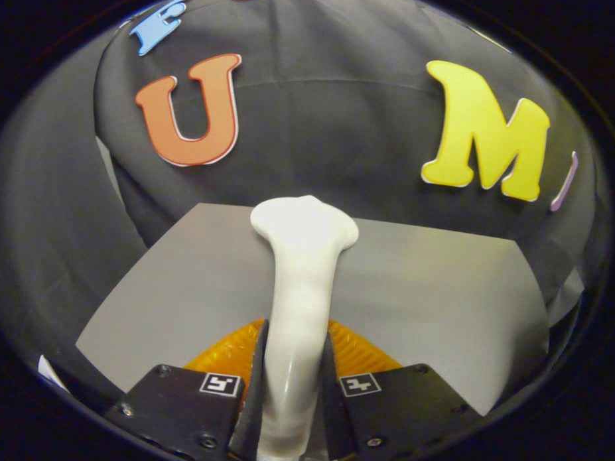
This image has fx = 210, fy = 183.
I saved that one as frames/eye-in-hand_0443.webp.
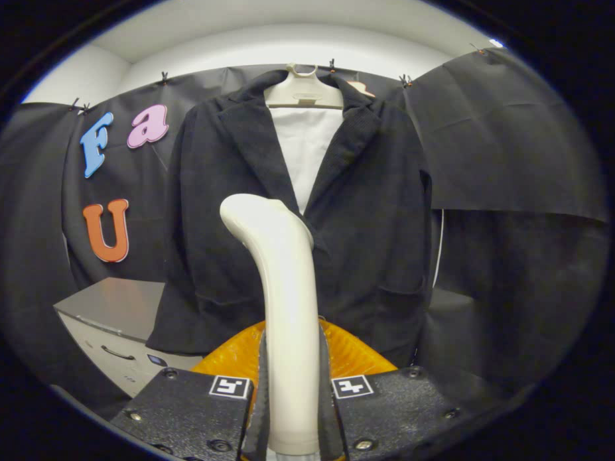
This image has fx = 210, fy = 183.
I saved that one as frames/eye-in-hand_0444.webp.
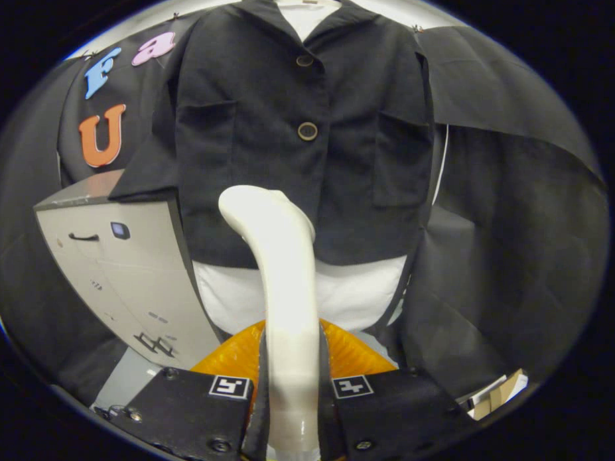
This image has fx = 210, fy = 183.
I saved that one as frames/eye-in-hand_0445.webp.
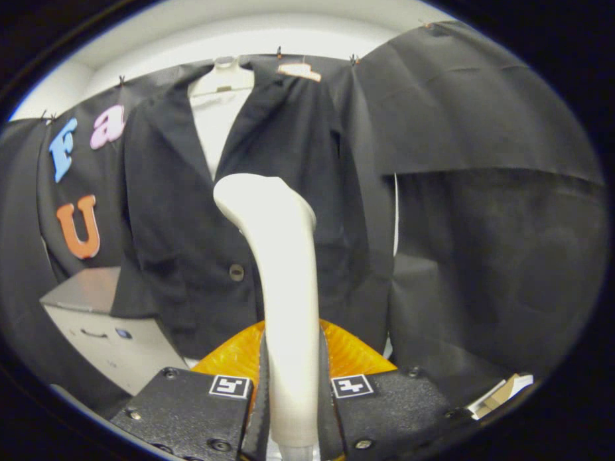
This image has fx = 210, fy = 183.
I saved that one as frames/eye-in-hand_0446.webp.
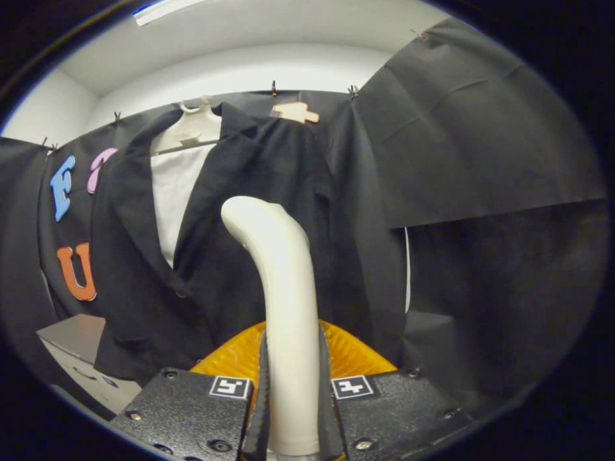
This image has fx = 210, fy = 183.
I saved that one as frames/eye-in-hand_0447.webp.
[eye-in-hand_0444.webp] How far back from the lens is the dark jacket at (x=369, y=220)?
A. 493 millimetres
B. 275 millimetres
B
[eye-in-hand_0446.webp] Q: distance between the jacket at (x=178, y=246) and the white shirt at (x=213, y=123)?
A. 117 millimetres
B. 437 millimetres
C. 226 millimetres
C
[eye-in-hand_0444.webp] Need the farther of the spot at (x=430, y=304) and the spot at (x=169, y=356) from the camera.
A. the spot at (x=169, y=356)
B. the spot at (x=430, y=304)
B
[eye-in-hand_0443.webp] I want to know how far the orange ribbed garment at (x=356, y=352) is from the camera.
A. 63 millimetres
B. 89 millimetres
B
